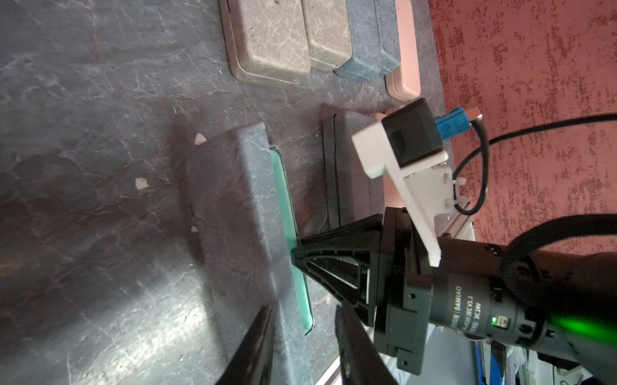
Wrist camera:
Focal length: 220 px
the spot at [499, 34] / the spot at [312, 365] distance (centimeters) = 72.0
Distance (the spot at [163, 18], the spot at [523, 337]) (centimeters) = 29.7
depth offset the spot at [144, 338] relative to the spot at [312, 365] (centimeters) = -8.3
